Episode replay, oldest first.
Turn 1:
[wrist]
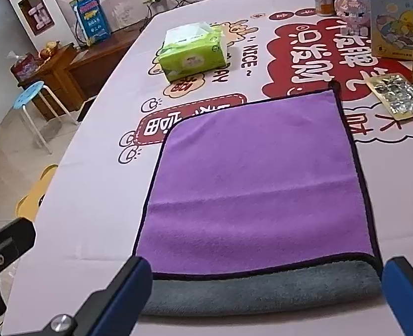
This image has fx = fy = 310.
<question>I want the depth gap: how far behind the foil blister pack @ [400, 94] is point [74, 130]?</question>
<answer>Approx. 191.3 cm</answer>
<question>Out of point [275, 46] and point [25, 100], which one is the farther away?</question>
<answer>Point [25, 100]</answer>
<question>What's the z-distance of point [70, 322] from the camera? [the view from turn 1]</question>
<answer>Approx. 7.6 cm</answer>
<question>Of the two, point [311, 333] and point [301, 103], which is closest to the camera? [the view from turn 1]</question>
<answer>Point [311, 333]</answer>
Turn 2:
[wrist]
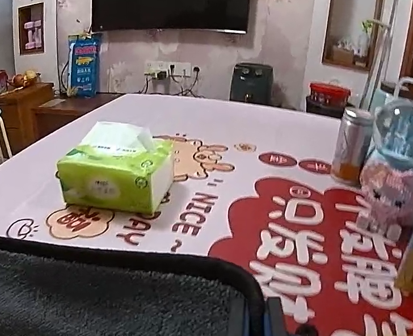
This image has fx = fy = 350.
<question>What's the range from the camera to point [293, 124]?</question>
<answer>Approx. 76.1 cm</answer>
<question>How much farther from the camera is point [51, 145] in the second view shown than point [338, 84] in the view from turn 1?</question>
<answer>17.9 cm</answer>
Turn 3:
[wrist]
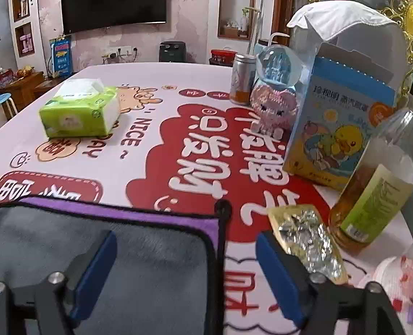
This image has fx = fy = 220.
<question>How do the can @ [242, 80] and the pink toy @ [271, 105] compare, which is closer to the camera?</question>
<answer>The pink toy</answer>
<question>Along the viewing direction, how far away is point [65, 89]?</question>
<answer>Approx. 35.1 cm</answer>
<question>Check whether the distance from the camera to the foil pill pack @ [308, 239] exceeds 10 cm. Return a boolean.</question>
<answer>True</answer>
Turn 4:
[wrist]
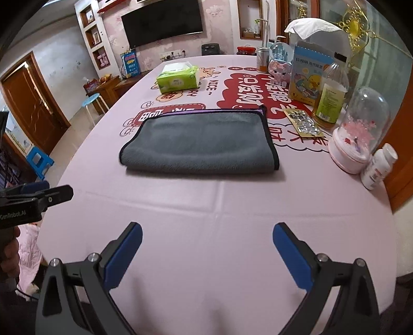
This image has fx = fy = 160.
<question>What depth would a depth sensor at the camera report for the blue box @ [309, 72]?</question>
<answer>Approx. 31.4 cm</answer>
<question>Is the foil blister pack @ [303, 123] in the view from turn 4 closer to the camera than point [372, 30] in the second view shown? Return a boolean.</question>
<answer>True</answer>
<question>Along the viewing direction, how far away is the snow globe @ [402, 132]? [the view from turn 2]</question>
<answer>Approx. 44.1 cm</answer>
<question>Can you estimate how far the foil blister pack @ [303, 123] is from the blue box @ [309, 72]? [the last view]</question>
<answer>Approx. 16.7 cm</answer>
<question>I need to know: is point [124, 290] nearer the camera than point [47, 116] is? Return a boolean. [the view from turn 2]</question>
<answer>True</answer>
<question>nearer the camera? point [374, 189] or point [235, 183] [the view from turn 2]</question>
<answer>Point [374, 189]</answer>
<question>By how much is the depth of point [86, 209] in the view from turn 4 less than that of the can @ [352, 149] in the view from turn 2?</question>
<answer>23.9 cm</answer>
